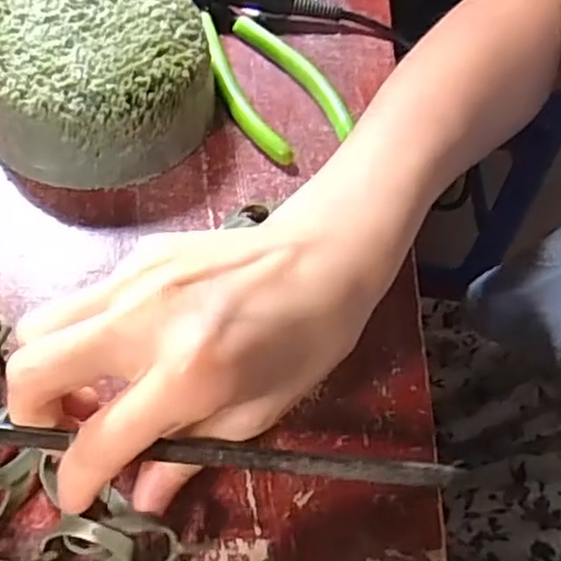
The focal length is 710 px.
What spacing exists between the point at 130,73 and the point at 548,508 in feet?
0.94

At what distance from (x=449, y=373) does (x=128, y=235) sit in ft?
0.82

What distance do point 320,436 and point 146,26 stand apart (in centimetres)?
19.0

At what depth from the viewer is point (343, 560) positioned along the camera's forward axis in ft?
0.80

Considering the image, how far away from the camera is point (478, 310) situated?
0.40 meters

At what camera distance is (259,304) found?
21.0cm

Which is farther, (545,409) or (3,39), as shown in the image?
(545,409)

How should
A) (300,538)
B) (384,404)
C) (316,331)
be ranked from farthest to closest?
(384,404) → (300,538) → (316,331)

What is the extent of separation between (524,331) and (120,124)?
24.7 centimetres

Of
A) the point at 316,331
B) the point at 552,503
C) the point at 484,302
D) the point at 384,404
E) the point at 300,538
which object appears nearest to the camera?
the point at 316,331

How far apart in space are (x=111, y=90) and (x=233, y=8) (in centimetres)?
11.9

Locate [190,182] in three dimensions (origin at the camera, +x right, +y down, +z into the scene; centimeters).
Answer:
(-4.2, -4.5, 32.2)

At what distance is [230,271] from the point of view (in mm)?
216

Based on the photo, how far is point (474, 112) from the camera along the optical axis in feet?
0.97

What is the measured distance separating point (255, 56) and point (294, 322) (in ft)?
0.68

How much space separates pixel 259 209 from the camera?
31.3 cm

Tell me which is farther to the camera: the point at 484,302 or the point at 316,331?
the point at 484,302

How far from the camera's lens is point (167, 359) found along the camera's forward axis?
19.4cm

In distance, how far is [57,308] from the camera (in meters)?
0.21

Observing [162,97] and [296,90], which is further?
[296,90]

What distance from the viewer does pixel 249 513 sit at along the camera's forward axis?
0.815 feet

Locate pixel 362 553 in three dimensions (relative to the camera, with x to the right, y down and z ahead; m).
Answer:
(0.028, 0.095, 0.247)

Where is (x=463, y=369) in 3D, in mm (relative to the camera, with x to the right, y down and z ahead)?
(116, 57, 460)
